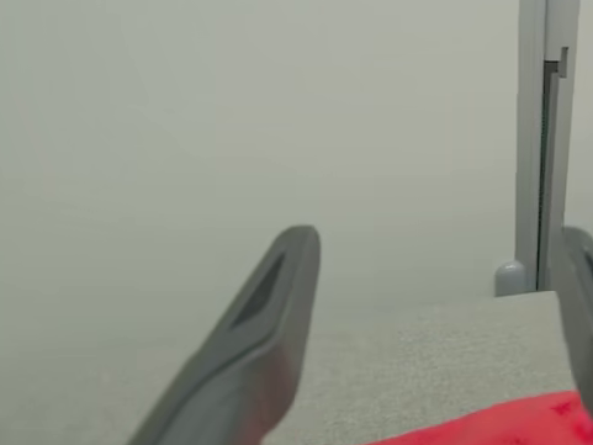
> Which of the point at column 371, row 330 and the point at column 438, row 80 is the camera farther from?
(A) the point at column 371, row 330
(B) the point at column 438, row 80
B
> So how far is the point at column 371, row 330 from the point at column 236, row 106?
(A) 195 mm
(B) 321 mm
B
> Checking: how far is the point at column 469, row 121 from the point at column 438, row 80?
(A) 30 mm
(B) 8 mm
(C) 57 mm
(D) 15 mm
C
